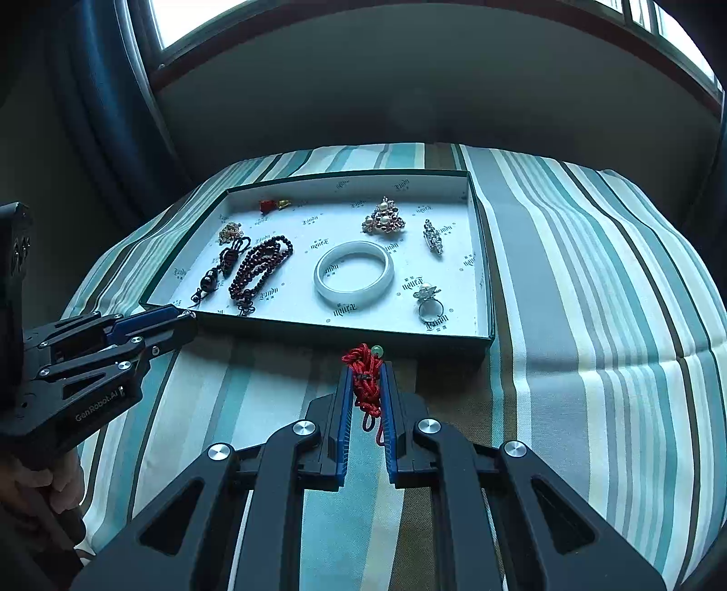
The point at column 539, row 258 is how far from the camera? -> 8.9 in
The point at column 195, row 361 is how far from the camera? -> 8.4 in
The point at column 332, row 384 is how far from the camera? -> 7.3 in
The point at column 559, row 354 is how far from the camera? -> 6.5 in
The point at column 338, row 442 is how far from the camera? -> 2.8 in
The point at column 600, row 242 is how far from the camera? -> 8.8 in
